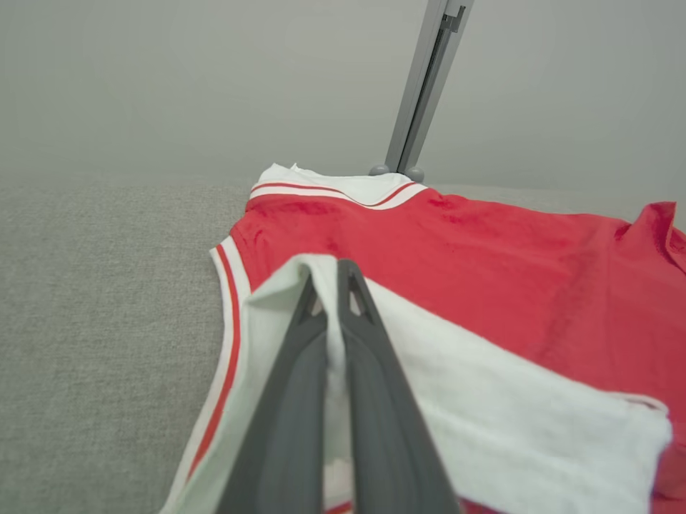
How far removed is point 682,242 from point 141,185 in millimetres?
476

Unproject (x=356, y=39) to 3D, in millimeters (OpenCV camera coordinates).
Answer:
(19, -313, 489)

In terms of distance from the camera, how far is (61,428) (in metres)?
0.13

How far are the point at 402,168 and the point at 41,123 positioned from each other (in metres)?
0.58

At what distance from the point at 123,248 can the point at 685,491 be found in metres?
0.31

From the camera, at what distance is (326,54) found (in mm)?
495

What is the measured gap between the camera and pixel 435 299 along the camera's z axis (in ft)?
0.69

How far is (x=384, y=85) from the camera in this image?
54.0cm

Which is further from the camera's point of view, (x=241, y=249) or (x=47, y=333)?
(x=241, y=249)

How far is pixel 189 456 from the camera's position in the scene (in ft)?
0.43

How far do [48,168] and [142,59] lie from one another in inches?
9.54

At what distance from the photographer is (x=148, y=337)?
0.547 ft

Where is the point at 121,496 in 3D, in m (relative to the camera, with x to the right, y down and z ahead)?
(-0.077, 0.084, 0.119)

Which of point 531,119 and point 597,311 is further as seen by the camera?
point 531,119

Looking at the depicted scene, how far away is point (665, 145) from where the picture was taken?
2.355ft

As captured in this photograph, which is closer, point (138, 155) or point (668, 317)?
point (668, 317)

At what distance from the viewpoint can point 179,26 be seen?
44.1 cm

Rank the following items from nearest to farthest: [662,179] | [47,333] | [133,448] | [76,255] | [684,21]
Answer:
[133,448]
[47,333]
[76,255]
[684,21]
[662,179]

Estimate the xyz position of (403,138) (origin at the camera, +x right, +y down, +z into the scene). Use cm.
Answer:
(10.7, -21.0, 61.5)

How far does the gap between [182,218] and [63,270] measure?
7.7cm

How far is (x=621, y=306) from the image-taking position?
0.717 ft

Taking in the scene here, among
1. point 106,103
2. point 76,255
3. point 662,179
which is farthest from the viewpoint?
point 662,179

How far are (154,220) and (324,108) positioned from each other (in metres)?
0.39
